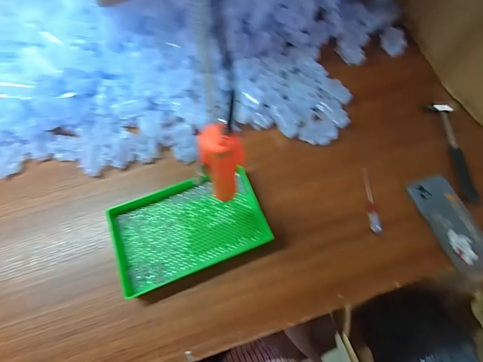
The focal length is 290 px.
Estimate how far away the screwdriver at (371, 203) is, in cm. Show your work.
Edge pixels: (362, 170), (378, 234)
True span parallel to the image plane: about 11.7 cm
Span in the image = sqrt((378 - 362)^2 + (234 - 170)^2) = 66 px
Distance from the camera = focal length * true span / span in the image = 290 * 11.7 / 66 = 51.4 cm
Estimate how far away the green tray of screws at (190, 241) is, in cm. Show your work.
Edge pixels: (116, 256), (260, 203)
True span parallel to the image plane: about 26.2 cm
Span in the image = sqrt((260 - 116)^2 + (256 - 203)^2) = 153 px
Distance from the camera = focal length * true span / span in the image = 290 * 26.2 / 153 = 49.7 cm
